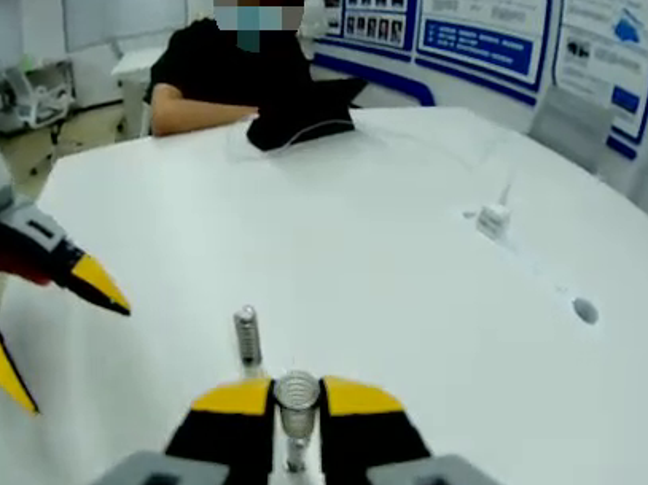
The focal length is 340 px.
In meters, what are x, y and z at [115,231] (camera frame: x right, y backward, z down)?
(-0.251, -0.349, -0.010)

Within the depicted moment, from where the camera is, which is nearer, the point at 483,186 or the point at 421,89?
the point at 483,186

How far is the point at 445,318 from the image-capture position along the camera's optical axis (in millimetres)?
289

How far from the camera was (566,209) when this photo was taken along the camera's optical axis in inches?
19.27

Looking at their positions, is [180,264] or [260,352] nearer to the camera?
[260,352]

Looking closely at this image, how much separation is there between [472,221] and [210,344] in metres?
0.356

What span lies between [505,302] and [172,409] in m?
0.317

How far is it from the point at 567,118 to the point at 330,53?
292.3cm

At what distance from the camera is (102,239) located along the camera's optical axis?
0.333 metres

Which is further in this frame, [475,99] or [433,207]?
[475,99]

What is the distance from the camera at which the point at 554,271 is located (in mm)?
352

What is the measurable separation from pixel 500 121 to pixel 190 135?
2.140 m

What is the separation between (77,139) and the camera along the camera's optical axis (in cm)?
263.2

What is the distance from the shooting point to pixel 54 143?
2.012 meters

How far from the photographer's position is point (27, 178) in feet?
6.476

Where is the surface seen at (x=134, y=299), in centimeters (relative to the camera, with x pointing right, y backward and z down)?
(-17.4, -27.2, 5.6)

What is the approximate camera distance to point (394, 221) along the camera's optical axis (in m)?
0.408
